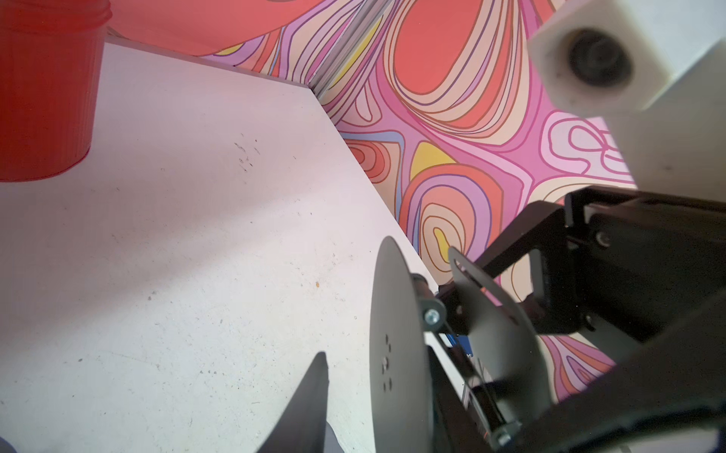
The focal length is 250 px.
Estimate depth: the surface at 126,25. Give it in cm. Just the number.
34.5
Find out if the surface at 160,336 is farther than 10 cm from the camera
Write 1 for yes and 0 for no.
1
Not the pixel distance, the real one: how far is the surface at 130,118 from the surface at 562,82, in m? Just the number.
0.397
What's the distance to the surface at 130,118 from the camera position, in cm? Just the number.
28.9
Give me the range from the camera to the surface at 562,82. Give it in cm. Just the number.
8.4
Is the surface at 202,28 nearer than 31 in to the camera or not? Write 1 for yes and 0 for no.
1
